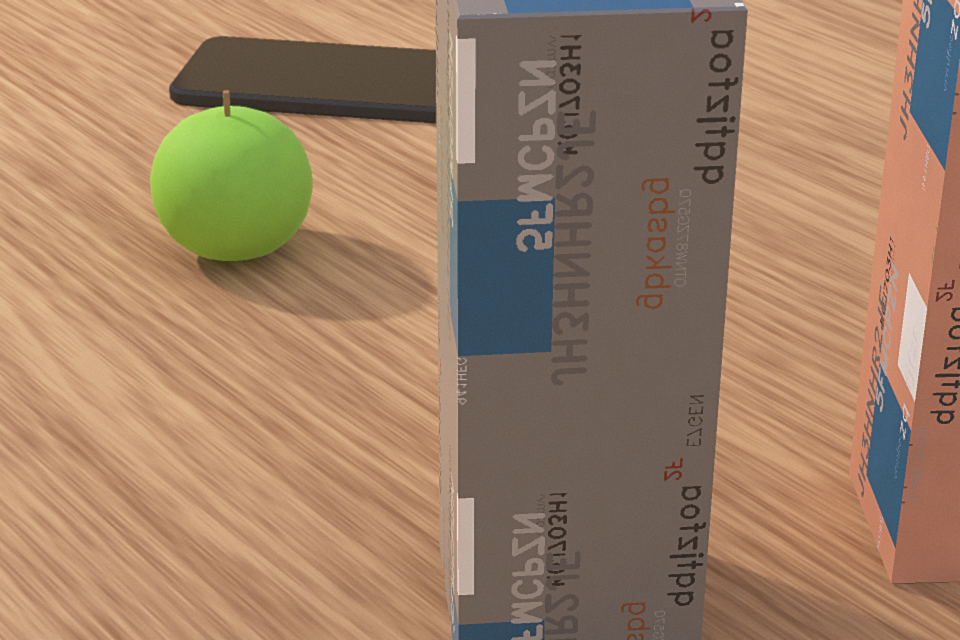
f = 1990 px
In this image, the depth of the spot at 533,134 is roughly 19.4 inches.
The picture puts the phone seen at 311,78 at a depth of 37.4 inches.
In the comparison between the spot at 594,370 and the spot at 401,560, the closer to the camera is the spot at 594,370.
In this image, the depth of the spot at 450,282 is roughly 21.1 inches.
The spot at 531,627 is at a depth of 22.4 inches.
